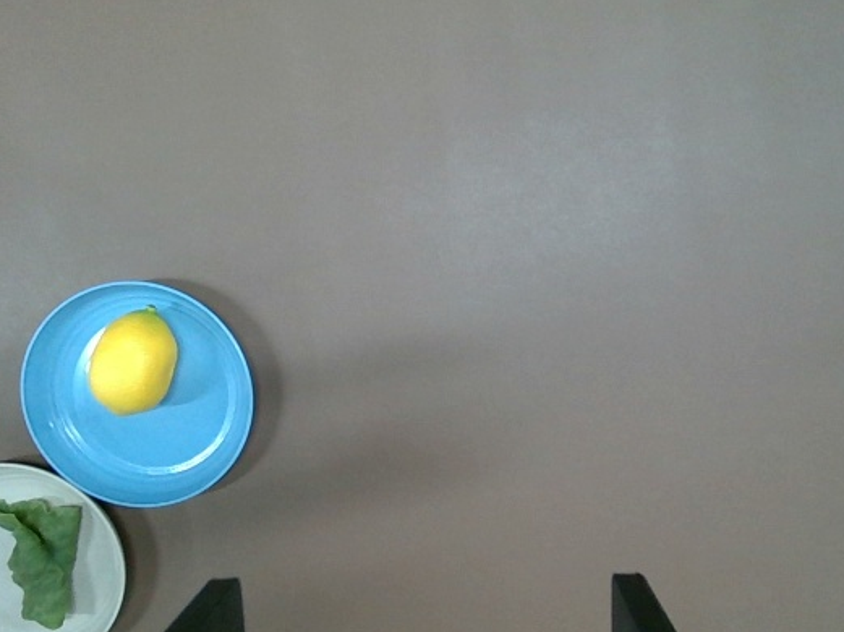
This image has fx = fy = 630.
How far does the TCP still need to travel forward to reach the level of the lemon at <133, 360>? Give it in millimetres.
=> About 331 millimetres.
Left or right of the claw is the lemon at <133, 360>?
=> Left.
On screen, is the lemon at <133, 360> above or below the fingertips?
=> Above.
